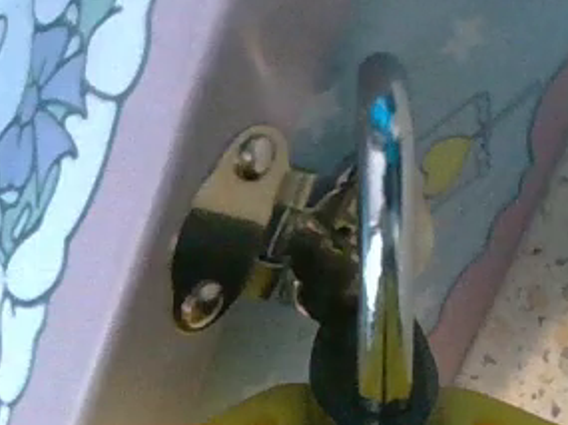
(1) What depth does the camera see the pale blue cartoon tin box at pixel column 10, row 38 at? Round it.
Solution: 9 centimetres
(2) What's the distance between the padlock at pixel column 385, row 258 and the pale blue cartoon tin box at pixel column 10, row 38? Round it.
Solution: 5 centimetres
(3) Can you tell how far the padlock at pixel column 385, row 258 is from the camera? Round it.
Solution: 7 centimetres
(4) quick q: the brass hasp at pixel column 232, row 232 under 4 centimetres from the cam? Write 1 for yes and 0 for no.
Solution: 0
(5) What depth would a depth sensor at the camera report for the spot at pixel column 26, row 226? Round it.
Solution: 9 centimetres
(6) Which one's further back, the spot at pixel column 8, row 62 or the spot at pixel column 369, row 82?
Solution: The spot at pixel column 8, row 62
